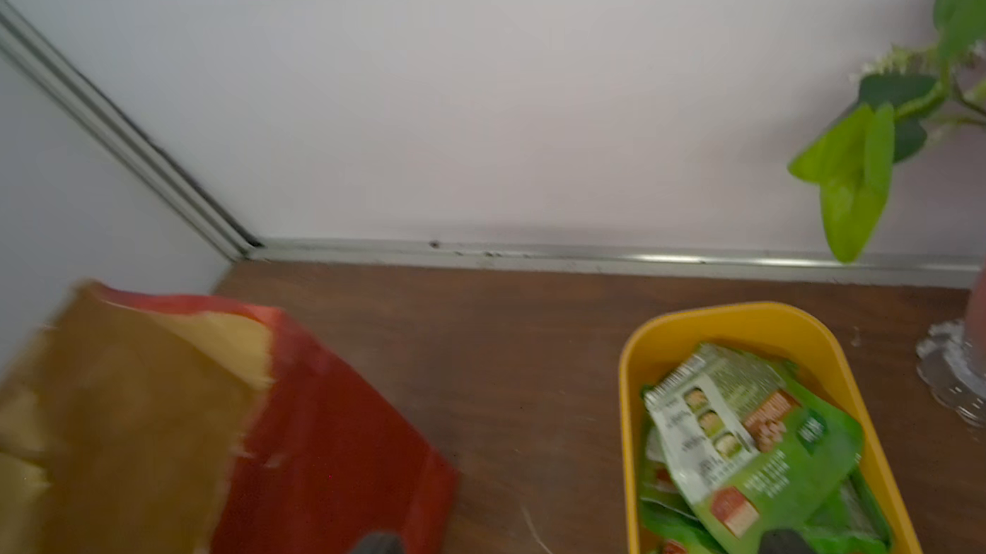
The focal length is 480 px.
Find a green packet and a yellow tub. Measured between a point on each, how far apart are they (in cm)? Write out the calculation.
Green packet: pixel (762, 445), depth ≈ 31.0 cm
Yellow tub: pixel (766, 328), depth ≈ 38.4 cm
Difference across the image ≈ 7.2 cm
Depth difference = 38.4 - 31.0 = 7.4 cm
Distance = √(difference across the image² + depth difference²) = √(7.2² + 7.4²) = 10.3 cm
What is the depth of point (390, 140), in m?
0.494
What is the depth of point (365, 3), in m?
0.382
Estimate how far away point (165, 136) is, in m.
0.579
